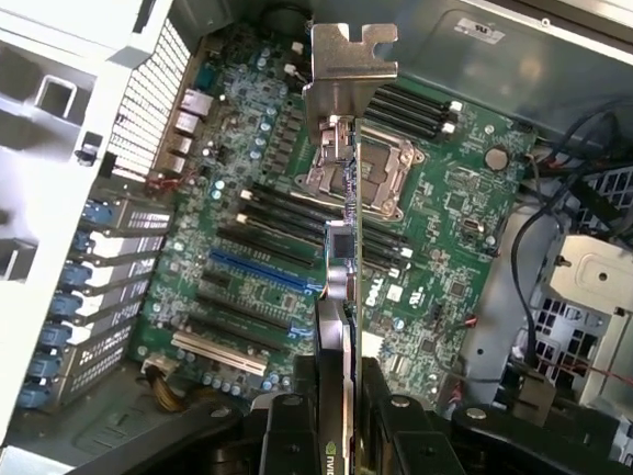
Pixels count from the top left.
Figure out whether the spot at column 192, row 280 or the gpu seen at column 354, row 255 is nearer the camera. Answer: the gpu seen at column 354, row 255
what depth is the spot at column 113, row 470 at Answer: I'd say 83 mm.
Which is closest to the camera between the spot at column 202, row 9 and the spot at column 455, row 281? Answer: The spot at column 202, row 9 is in front.
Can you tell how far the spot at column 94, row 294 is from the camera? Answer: 280 mm from the camera.
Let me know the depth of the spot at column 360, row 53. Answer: That's 140 mm.
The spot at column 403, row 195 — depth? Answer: That's 391 mm.
